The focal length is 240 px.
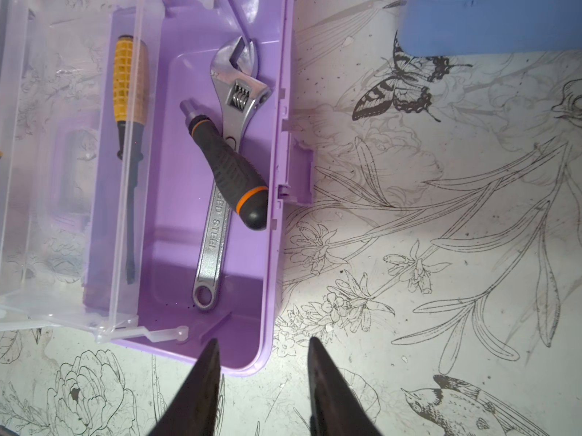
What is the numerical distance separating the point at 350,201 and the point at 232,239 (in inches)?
4.48

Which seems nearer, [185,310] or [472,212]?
[472,212]

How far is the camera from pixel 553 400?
0.194 m

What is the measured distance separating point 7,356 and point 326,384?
1.472ft

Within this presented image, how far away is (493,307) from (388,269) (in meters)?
0.074

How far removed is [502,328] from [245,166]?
0.221m

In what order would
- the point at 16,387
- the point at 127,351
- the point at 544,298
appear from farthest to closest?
1. the point at 16,387
2. the point at 127,351
3. the point at 544,298

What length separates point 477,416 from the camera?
0.658 ft

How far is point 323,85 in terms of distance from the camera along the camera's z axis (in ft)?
0.739

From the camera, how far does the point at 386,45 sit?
218 millimetres

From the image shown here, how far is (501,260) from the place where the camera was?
7.92 inches

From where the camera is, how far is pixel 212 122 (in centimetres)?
23.0

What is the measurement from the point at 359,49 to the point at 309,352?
230 millimetres

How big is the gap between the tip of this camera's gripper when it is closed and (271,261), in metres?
0.060

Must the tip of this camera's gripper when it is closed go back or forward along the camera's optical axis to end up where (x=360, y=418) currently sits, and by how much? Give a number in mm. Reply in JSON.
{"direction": "back", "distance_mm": 32}

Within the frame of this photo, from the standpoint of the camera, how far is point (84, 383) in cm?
25.9

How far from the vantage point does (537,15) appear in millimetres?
156

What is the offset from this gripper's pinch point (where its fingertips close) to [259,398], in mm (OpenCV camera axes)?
(-20, 105, 131)

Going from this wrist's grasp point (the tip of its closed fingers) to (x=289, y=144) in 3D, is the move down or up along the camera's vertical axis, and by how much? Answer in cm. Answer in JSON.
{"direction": "up", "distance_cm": 9.0}

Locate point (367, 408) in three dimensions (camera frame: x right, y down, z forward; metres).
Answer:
(0.061, 0.145, 0.212)

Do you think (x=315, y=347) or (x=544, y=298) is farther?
(x=544, y=298)

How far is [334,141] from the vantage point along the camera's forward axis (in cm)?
22.2

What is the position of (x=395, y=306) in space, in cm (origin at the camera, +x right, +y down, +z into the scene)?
(8.3, 6.6, 21.1)

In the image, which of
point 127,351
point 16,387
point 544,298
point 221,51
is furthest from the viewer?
point 16,387

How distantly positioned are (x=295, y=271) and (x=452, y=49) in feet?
0.668

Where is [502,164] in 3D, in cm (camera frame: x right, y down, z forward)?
(15.6, -3.8, 20.3)

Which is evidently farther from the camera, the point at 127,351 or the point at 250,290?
the point at 127,351
